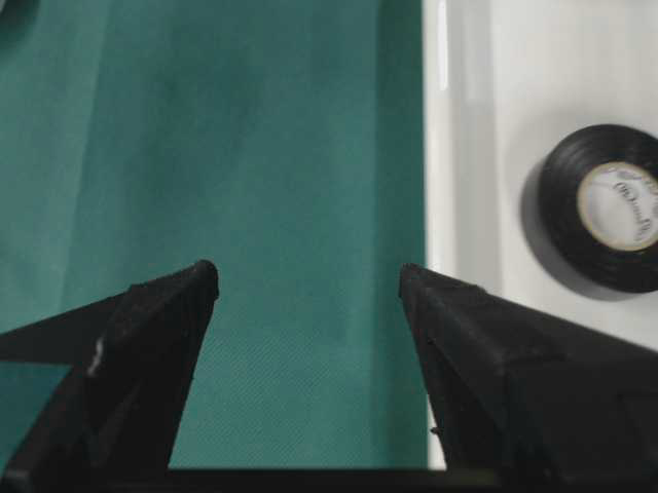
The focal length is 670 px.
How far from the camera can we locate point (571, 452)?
79 millimetres

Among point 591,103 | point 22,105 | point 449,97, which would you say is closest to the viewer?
point 449,97

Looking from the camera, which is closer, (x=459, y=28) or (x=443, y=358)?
(x=443, y=358)

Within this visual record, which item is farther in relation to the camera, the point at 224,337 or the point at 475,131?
the point at 475,131

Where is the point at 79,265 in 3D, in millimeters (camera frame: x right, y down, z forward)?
(-94, 3, 256)

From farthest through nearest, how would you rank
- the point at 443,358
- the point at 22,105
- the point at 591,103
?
1. the point at 591,103
2. the point at 22,105
3. the point at 443,358

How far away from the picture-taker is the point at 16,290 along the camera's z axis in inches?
9.88

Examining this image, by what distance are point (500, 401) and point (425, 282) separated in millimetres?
41

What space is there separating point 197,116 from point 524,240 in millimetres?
144

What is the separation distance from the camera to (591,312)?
0.272m

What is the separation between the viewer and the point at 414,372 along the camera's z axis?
25.9 cm

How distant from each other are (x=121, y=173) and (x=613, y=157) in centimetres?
19.7

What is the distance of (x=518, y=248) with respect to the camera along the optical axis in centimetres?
27.5

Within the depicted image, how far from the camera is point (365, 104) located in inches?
11.22

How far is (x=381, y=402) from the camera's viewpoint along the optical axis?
0.255 meters

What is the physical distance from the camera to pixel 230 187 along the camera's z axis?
10.63 inches

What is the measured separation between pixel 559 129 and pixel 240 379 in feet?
0.566

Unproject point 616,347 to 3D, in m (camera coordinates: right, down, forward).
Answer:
(0.041, 0.013, 0.095)

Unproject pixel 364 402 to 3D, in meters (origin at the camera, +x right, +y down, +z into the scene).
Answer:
(0.015, 0.055, 0.254)

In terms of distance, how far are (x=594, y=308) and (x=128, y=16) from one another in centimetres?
23.0

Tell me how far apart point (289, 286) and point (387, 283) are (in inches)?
1.53

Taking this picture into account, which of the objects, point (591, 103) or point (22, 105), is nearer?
point (22, 105)

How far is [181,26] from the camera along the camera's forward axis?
0.937 feet
